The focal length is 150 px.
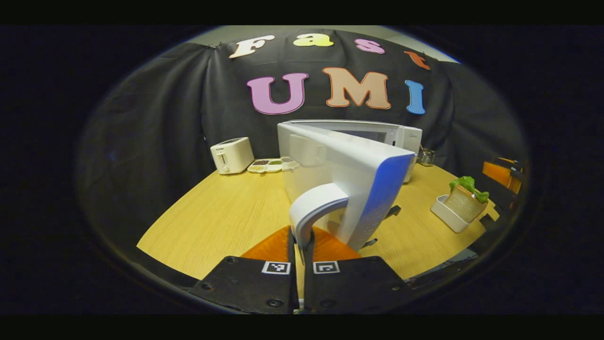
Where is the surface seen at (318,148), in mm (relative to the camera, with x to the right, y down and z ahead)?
(16, -26, 139)

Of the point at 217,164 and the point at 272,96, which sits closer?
the point at 217,164

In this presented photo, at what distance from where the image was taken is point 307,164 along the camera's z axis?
7.11 inches

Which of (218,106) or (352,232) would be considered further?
(218,106)

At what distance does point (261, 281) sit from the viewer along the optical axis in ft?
0.184

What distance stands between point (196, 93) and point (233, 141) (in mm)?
451

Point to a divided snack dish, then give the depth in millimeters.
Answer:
(269, 165), 669 millimeters

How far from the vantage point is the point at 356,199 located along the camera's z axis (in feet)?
0.317

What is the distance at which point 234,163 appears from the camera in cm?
56.5

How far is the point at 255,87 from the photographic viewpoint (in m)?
0.609

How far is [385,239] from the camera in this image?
23.9cm

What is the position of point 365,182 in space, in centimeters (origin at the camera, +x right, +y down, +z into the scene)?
(3.9, 0.6, 8.5)

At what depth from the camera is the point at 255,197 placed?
1.389 ft

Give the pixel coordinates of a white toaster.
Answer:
(231, 155)

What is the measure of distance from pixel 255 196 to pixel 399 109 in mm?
834

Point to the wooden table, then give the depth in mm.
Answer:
[222, 212], 344 mm

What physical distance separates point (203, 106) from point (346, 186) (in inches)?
34.99

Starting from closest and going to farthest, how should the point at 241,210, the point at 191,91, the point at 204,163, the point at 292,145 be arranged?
the point at 292,145 < the point at 241,210 < the point at 191,91 < the point at 204,163

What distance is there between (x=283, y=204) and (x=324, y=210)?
0.992 feet

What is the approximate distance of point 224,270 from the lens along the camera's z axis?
60 millimetres
